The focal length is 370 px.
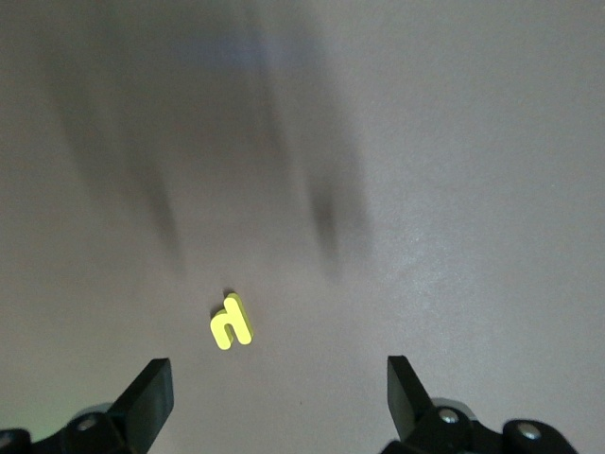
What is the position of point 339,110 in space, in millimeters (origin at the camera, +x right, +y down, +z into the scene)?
(19, -64, 199)

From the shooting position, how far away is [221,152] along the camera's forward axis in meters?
0.21

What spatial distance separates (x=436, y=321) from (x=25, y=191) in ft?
0.87

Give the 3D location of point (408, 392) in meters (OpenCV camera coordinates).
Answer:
(0.034, 0.054, 0.119)

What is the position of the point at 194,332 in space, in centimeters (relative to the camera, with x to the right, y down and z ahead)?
(-7.3, 6.8, 24.0)

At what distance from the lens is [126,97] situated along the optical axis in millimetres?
204

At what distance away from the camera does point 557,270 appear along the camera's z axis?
0.707 ft

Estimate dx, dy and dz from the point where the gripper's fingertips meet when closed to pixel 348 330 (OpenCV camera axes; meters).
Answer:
(0.039, 0.005, 0.069)

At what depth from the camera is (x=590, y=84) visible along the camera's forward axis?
7.42 inches

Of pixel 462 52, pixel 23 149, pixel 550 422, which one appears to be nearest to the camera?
pixel 462 52

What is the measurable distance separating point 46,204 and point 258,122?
141 mm

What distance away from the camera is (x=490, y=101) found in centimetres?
19.3

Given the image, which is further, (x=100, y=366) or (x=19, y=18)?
(x=100, y=366)

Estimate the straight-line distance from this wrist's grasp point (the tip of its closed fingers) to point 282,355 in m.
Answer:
0.08

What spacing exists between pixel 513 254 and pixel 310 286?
0.12 meters

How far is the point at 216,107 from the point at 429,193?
12.9cm

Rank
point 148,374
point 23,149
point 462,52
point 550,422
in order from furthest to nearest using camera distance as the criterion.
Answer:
point 550,422 > point 23,149 > point 462,52 > point 148,374

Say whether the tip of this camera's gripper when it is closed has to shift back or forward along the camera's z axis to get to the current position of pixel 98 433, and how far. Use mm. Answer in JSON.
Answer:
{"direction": "back", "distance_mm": 65}

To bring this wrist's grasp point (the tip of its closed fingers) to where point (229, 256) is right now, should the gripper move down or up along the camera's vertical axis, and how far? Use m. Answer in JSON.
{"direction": "up", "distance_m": 0.042}

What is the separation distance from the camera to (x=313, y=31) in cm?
19.0

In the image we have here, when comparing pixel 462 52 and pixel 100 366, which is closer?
pixel 462 52

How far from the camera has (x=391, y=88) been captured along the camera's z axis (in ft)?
0.64

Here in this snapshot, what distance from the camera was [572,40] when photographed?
0.604 feet

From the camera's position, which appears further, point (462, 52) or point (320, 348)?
point (320, 348)

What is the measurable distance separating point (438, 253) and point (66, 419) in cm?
28.6

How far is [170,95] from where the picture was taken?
0.20 metres

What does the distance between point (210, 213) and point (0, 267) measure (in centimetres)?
14.6
